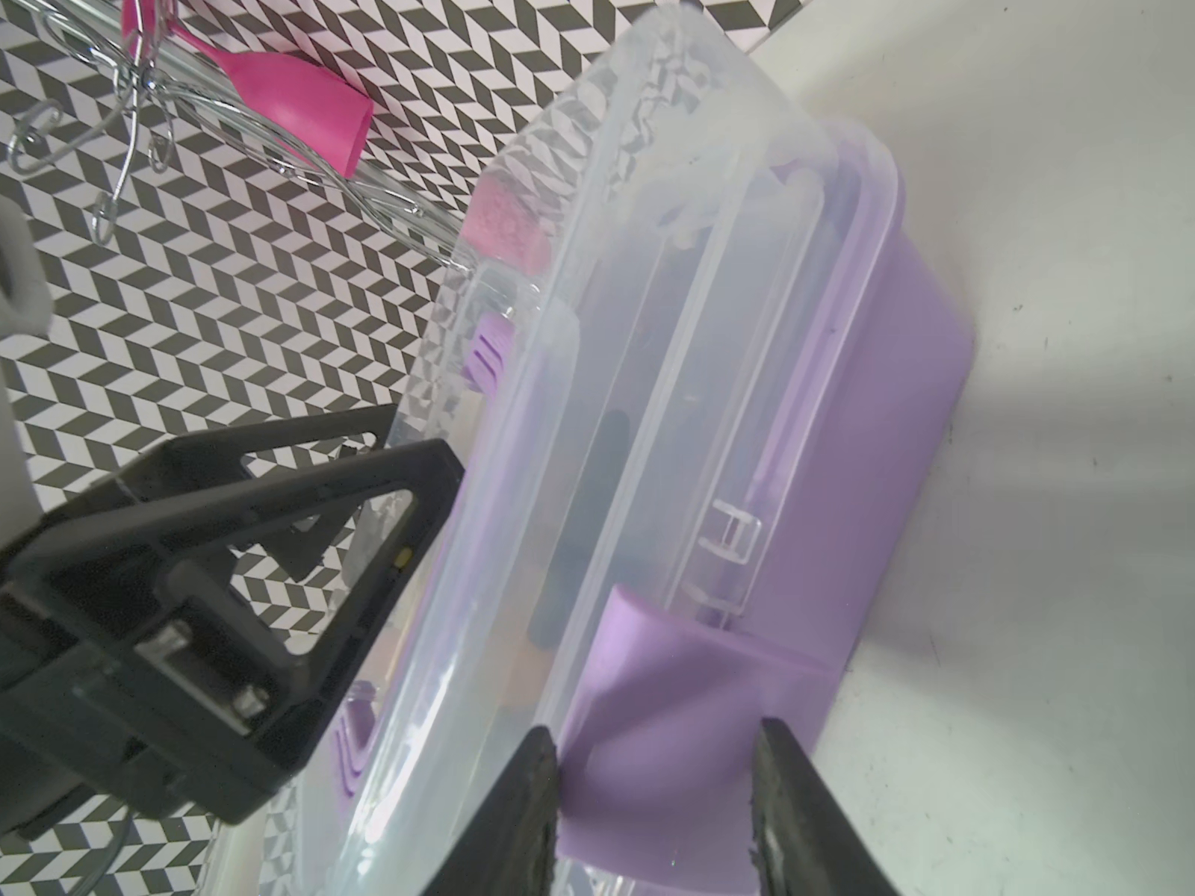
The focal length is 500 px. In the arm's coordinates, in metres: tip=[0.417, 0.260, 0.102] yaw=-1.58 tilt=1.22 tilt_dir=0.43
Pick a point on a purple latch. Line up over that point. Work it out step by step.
Purple latch: pixel (662, 682)
Where the gripper would land: (627, 746)
Gap right in the image ≈ 0.015 m
Gap up in the image ≈ 0.008 m
Image right, in the arm's axes = (cos(yaw), sin(yaw)) = (cos(-1.58), sin(-1.58)) = (-0.009, -1.000)
Image up, in the arm's axes = (-sin(yaw), cos(yaw)) = (1.000, -0.009)
Move = gap right * image right + gap up * image up = 0.015 * (-0.009, -1.000) + 0.008 * (1.000, -0.009) = (0.008, -0.015) m
New position = tip + move = (0.417, 0.260) + (0.008, -0.015) = (0.425, 0.245) m
Distance to move = sqrt(0.008^2 + (-0.015)^2) = 0.017 m
Lined up already (within 0.02 m)? 0.017 < 0.02, so yes
